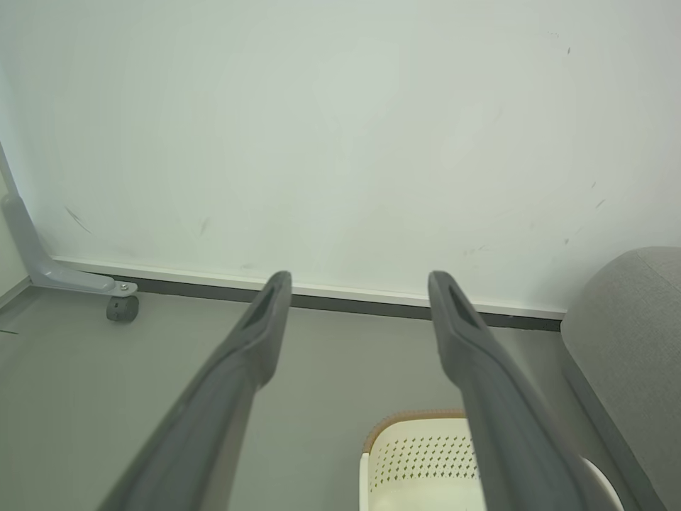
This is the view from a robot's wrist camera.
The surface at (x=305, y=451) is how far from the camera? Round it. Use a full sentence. Seen from the camera, the surface at (x=305, y=451) lies at a depth of 21 in.
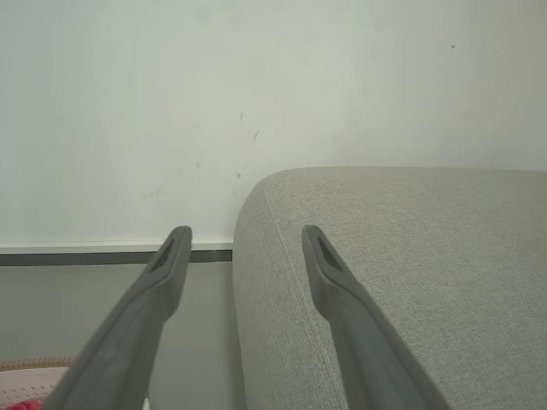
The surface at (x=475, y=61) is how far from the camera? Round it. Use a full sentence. Seen from the camera, the surface at (x=475, y=61) lies at a depth of 23 in.
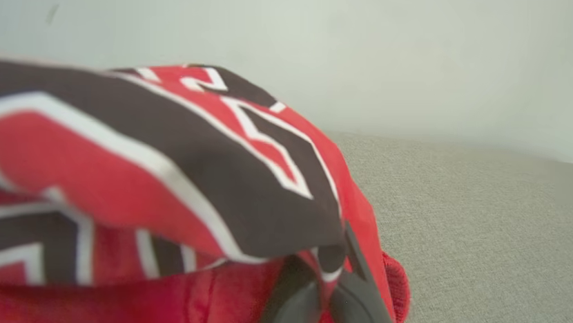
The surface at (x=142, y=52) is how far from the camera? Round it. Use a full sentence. Seen from the camera, the surface at (x=142, y=52) lies at a depth of 15 in.
